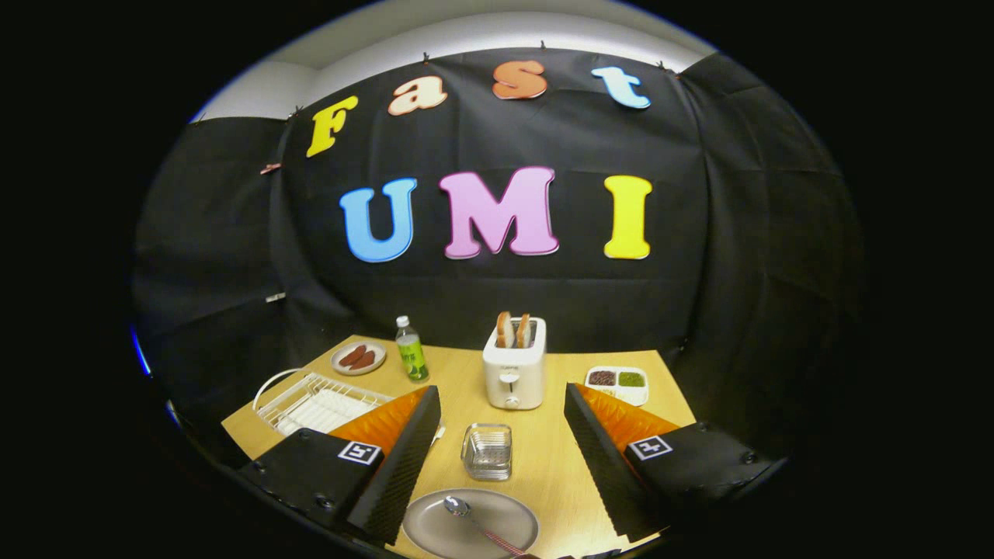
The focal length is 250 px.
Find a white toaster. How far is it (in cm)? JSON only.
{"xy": [512, 363], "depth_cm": 46.1}
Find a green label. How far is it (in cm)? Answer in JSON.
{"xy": [412, 355], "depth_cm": 58.8}
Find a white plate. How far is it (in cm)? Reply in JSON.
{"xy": [374, 346], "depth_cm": 77.9}
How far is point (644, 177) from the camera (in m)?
0.65
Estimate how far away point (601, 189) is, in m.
0.68
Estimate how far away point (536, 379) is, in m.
0.48
